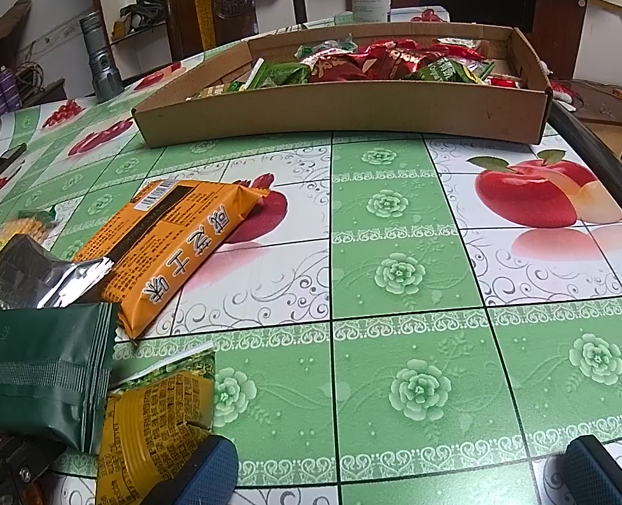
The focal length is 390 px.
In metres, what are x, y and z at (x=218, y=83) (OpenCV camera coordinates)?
(-0.105, -0.182, 0.385)

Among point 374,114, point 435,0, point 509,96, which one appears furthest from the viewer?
point 435,0

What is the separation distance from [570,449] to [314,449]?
0.255 feet

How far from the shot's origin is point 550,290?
0.136 metres

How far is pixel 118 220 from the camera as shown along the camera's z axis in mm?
198

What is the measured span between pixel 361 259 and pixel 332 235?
23 millimetres

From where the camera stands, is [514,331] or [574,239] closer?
[514,331]

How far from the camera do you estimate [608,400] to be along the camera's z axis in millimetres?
97

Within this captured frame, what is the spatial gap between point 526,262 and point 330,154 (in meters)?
0.136

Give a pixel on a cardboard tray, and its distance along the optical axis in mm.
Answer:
[338,112], 243 mm

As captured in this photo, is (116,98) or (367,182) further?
(116,98)

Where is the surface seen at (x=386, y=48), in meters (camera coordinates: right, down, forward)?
(0.063, -0.210, 0.353)

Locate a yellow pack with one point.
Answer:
(153,430)

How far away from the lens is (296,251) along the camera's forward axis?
0.177 m

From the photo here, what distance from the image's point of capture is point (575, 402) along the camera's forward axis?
10.0 centimetres

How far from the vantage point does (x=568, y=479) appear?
0.079 metres

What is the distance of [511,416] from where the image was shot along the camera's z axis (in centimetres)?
10.3

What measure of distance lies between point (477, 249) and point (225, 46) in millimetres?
531

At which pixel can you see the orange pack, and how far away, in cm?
[179, 246], 16.5 cm

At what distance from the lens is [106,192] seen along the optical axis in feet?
0.880

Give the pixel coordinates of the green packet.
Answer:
(23, 373)
